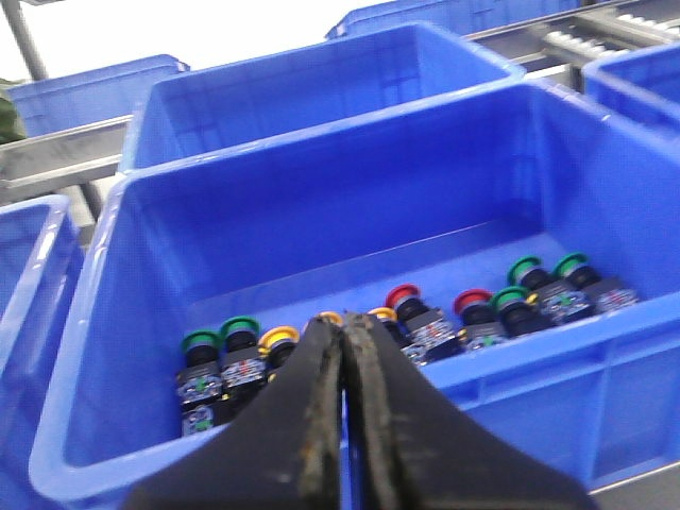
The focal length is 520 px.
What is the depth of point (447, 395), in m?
0.261
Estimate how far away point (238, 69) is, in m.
0.767
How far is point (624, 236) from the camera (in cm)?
44.4
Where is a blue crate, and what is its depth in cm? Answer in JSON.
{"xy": [199, 112], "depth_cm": 78.4}
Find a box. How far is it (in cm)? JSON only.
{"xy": [619, 89], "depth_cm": 47.1}
